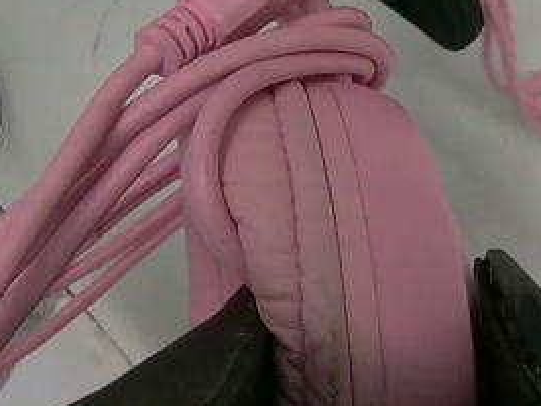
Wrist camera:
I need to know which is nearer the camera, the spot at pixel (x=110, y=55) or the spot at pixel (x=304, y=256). The spot at pixel (x=304, y=256)
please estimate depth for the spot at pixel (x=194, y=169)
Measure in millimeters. 113 mm
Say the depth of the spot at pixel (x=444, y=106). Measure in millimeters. 354 mm
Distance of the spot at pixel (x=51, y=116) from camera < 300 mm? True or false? False
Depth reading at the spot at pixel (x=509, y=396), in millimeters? 96 mm
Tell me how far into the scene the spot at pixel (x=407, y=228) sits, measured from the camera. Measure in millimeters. 109 mm
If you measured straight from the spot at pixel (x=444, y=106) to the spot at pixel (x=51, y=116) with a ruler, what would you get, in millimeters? 247 mm
